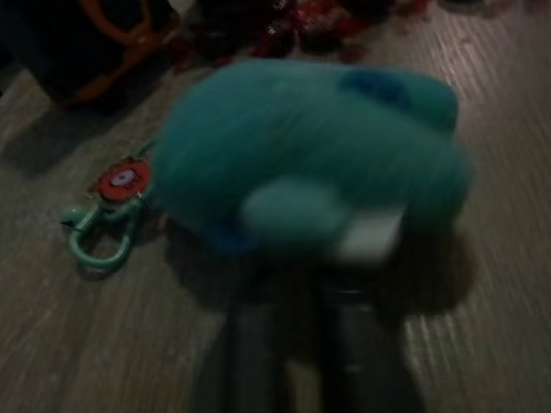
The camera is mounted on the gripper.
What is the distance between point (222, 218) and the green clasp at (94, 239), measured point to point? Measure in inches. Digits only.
3
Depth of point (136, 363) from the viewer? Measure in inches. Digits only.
5
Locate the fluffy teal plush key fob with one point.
(305, 156)
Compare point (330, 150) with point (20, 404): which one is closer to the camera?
point (330, 150)
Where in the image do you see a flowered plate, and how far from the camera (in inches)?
No flowered plate in this image.
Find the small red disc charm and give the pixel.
(123, 180)
